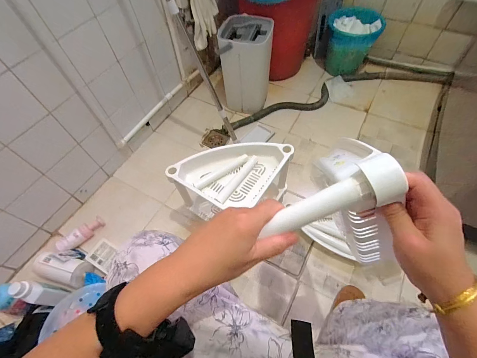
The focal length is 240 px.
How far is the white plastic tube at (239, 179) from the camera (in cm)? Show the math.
Edges: (256, 157), (218, 201)
True span ≈ 17.4 cm
Span in the image = √((256 - 218)² + (201 - 157)²) = 58 px
Distance = focal length × true span / span in the image = 240 × 17.4 / 58 = 72.0 cm
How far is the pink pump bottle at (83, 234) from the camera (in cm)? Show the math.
Edges: (56, 250), (103, 221)
True span ≈ 20.9 cm
Span in the image = √((103 - 56)² + (250 - 221)²) = 55 px
Distance = focal length × true span / span in the image = 240 × 20.9 / 55 = 91.2 cm
